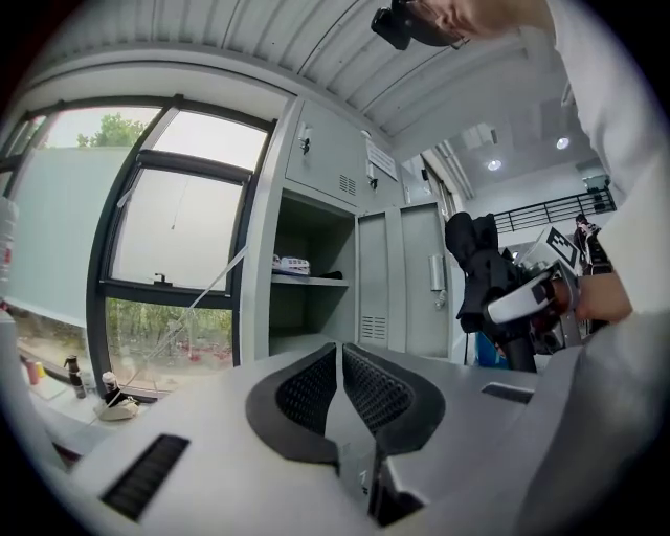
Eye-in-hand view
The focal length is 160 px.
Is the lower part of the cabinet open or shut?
It's open
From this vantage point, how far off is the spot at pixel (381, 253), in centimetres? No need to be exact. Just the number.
43
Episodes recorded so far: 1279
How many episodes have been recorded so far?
1279 episodes
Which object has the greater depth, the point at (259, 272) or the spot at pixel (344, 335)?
spot at pixel (344, 335)
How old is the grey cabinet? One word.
Unknown
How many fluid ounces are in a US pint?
16 fluid ounces
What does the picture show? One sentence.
A fisheye view past a gripper's dark jaws shows a grey metal cabinet beside black-framed windows, with a person's arm and another dark device on the right.
